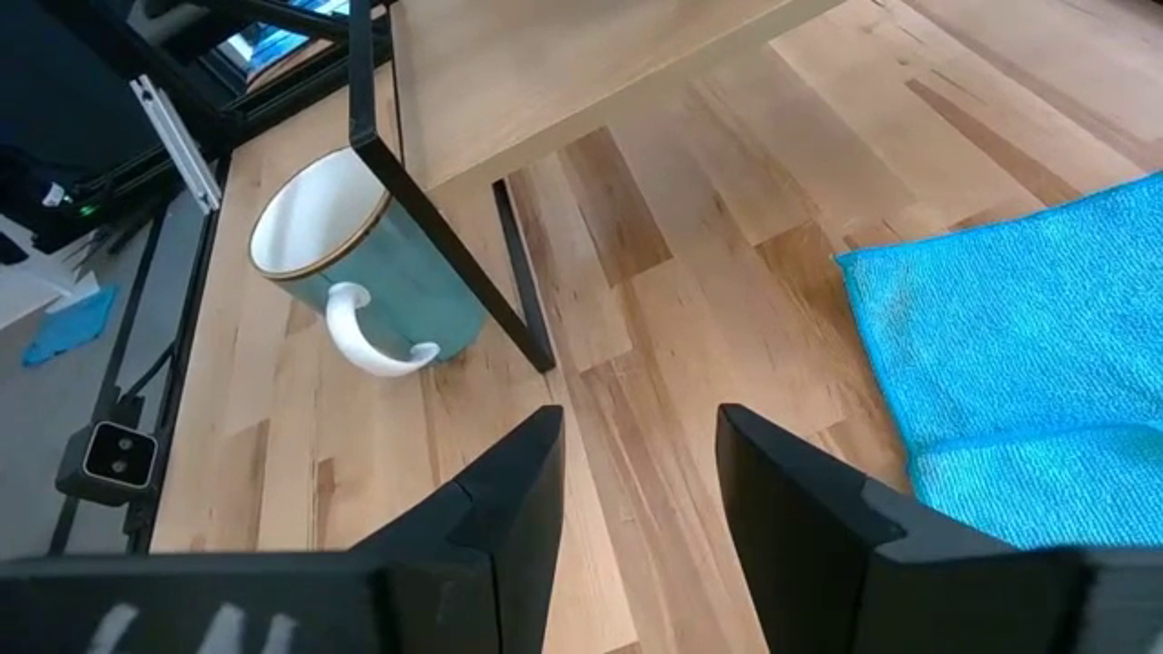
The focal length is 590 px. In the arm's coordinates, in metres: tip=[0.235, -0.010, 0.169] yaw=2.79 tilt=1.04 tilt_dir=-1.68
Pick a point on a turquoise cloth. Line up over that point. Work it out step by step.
Turquoise cloth: pixel (1018, 344)
Going straight down, the gripper lands at: (778, 610)
Offset right in the picture ≈ 0.124 m
Offset up in the picture ≈ 0.100 m
Picture right, in the arm's axes = (cos(yaw), sin(yaw)) = (cos(2.79), sin(2.79)) = (-0.939, 0.344)
Picture up, in the arm's axes = (-sin(yaw), cos(yaw)) = (-0.344, -0.939)
Move = offset right · picture right + offset up · picture up = 0.124 · (-0.939, 0.344) + 0.100 · (-0.344, -0.939) = (-0.151, -0.051) m
New position = tip + move = (0.235, -0.010) + (-0.151, -0.051) = (0.084, -0.061) m
Distance to move = √((-0.151)² + (-0.051)²) = 0.159 m
Lined up before moving (within 0.02 m)? 0.159 ≥ 0.02, so no
